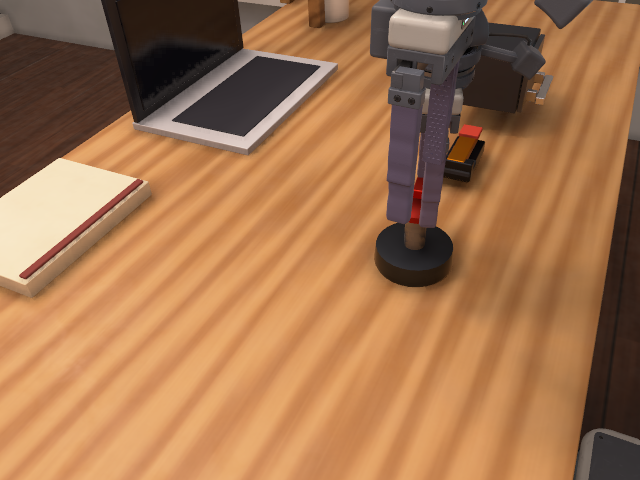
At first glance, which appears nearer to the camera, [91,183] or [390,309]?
[390,309]

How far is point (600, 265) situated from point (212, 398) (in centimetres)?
49.7

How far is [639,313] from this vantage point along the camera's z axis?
1.648 meters

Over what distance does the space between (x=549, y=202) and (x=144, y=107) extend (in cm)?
69.1

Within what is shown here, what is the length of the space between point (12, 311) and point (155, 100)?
0.489m

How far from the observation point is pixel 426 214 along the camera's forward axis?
61.7 centimetres

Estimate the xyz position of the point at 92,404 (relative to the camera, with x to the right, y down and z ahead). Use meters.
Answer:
(-0.235, 0.170, 0.610)

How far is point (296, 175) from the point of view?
36.24 inches

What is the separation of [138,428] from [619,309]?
1.487 m

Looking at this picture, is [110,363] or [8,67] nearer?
[110,363]

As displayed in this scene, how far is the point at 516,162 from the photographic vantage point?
36.33 inches

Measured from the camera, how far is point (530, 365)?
0.625 m

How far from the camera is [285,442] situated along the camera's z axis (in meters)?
0.567

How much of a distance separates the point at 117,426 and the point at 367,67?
882 mm

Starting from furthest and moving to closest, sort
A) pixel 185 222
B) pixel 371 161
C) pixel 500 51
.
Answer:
pixel 371 161, pixel 185 222, pixel 500 51

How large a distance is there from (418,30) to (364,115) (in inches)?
27.67

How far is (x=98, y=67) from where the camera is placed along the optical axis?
311.8cm

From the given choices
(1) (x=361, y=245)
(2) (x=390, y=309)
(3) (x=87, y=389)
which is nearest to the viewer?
(3) (x=87, y=389)

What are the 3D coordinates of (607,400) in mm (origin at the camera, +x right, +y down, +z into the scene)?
(701, 391, 1438)

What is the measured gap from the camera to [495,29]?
3.250ft

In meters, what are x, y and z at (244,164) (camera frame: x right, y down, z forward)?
(-0.122, -0.122, 0.951)

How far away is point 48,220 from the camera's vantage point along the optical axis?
81.6cm

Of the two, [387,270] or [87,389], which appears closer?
[87,389]
